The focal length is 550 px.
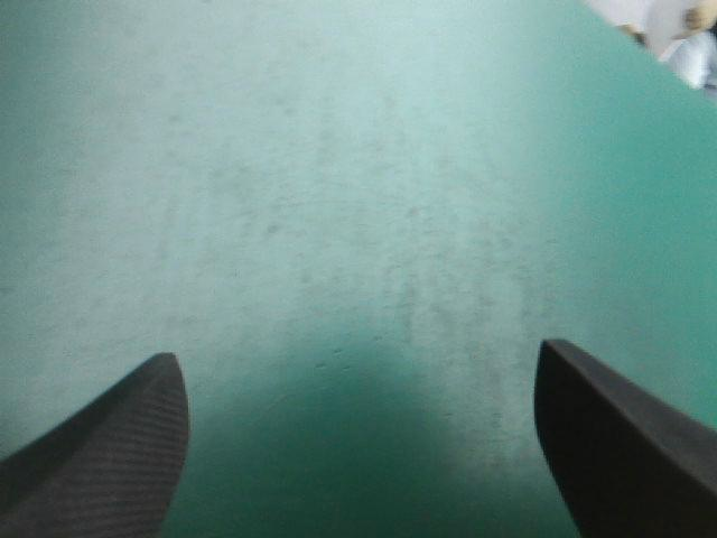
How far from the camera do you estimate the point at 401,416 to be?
329 mm

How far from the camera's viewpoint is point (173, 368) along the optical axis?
0.369ft

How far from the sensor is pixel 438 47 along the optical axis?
464mm

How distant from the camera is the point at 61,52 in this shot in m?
0.276

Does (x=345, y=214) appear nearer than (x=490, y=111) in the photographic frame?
Yes

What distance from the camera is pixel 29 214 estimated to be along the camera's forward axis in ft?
0.807

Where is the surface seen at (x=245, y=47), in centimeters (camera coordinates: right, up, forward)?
(-6.7, 12.0, 34.5)

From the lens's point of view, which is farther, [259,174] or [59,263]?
[259,174]

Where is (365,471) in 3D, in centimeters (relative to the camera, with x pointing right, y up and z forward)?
(0.6, -12.5, 30.3)

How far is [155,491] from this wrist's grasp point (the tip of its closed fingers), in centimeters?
4.4

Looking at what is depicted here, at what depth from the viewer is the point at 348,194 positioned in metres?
0.358

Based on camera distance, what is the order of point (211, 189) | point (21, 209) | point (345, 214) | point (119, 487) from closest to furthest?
point (119, 487), point (21, 209), point (211, 189), point (345, 214)

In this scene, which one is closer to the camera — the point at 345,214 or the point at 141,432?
the point at 141,432

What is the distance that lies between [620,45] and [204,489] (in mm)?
689

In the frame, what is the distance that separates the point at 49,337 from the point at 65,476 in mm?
185

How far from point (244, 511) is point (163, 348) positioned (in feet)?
0.279

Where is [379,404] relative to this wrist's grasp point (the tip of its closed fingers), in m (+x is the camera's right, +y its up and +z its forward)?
(0.013, -0.063, 0.202)

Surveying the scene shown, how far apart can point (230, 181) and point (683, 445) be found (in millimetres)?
267

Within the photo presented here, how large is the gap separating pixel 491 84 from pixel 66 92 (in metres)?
0.351

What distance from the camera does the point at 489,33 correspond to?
0.518 meters

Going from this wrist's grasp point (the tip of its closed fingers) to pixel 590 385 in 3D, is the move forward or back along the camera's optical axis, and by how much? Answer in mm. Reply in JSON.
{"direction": "back", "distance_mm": 25}

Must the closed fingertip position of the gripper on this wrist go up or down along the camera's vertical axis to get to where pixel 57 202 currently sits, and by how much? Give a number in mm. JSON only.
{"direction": "up", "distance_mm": 49}

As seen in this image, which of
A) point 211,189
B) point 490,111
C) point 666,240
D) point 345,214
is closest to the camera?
point 211,189

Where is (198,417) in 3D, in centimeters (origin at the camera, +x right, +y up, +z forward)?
(-7.3, -8.3, 26.1)

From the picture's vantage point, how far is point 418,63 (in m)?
0.442

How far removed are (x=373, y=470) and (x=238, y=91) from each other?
0.759 ft

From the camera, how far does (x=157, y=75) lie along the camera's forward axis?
30.3 cm
